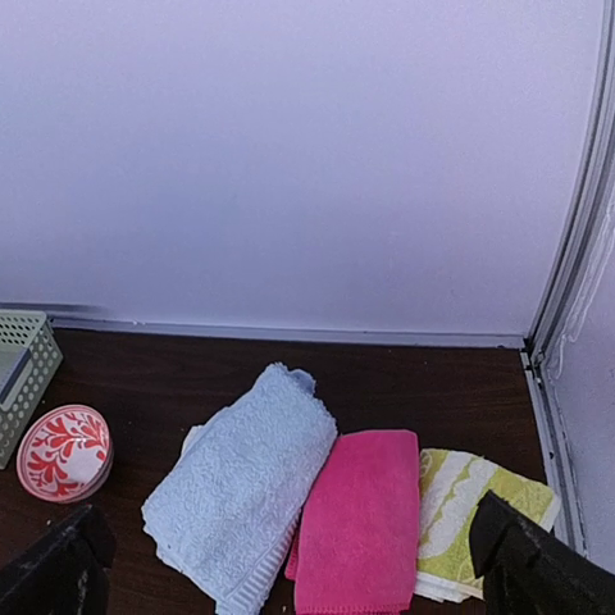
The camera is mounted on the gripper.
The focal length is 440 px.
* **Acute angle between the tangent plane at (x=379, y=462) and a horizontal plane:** 7 degrees
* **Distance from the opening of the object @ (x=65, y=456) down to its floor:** 45 millimeters
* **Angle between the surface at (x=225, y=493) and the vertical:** 70 degrees
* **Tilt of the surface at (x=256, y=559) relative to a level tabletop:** 45 degrees
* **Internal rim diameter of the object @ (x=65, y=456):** 105 millimeters
